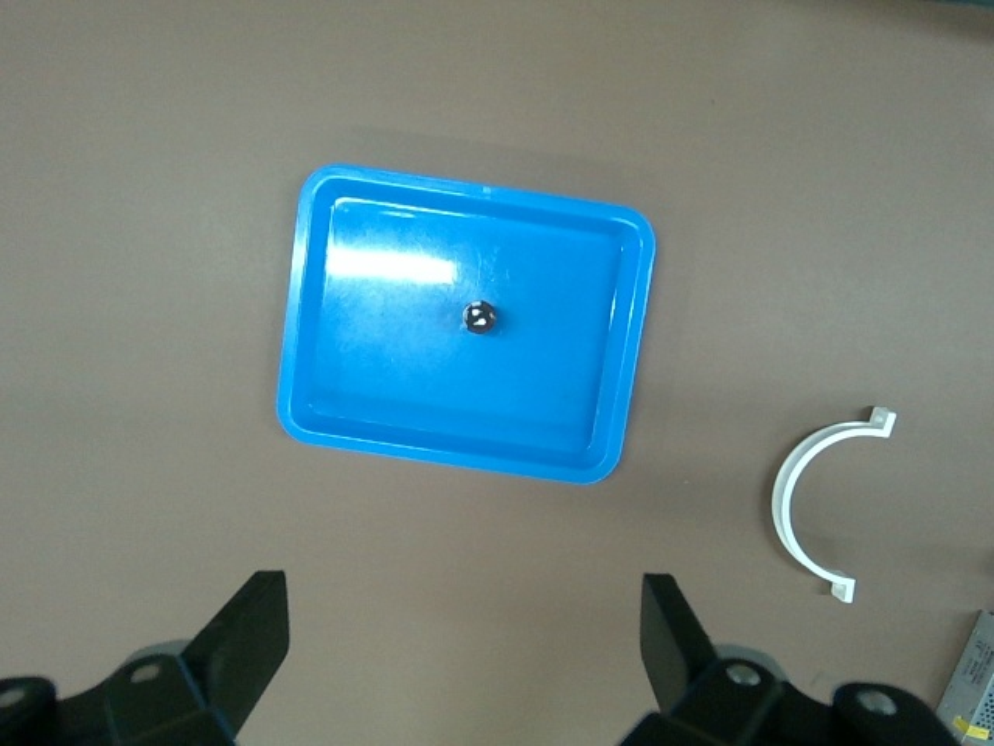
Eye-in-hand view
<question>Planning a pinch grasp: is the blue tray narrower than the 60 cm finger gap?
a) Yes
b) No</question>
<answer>a)</answer>
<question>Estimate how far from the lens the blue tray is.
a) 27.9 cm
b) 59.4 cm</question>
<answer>b)</answer>
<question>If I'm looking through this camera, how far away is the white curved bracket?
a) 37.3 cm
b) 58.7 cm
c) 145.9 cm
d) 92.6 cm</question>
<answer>b)</answer>
